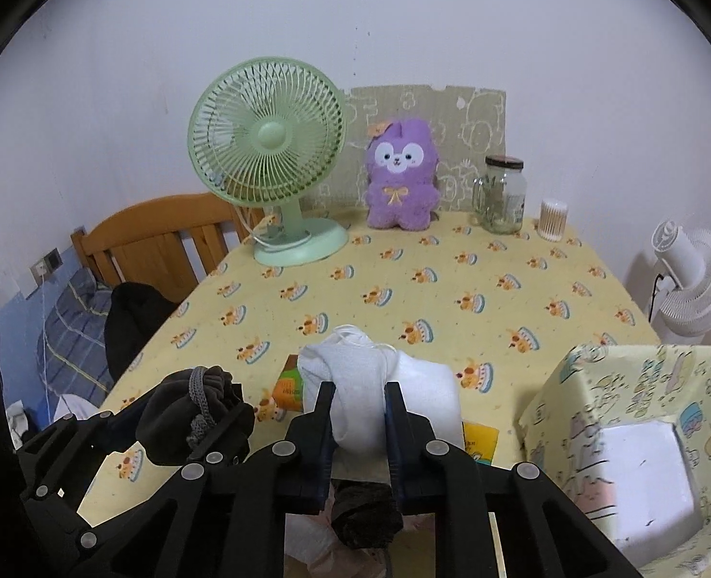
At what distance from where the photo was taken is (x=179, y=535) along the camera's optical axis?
1.45 inches

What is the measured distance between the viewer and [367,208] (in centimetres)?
64.8

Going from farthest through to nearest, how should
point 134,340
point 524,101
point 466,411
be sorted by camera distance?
point 134,340 > point 524,101 > point 466,411

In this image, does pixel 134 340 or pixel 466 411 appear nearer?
pixel 466 411

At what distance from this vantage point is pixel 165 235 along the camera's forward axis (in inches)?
29.70

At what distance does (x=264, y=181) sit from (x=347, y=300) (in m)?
0.20

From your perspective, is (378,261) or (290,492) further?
(378,261)

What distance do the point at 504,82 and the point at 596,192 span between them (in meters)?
0.33

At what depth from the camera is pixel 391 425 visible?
3.45 inches

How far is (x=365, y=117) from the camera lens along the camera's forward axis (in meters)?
0.55

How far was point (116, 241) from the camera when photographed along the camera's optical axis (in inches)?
31.30

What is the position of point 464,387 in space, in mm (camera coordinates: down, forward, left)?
(87, 243, -98)

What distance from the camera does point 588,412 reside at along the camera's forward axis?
0.337ft

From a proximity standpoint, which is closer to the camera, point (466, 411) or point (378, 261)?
point (466, 411)

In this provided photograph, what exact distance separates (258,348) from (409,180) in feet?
1.25

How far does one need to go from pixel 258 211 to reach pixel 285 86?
1.337 ft

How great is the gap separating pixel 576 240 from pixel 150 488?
0.75 meters

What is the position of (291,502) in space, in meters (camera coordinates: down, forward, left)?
(0.052, 0.059, 0.016)

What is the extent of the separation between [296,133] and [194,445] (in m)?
0.36

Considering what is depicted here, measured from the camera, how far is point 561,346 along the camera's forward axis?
0.862ft

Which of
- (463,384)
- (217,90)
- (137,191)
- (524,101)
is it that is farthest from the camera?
(137,191)

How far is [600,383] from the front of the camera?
0.12 m

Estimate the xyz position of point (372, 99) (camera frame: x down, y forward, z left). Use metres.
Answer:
(-0.391, 0.520, -0.034)
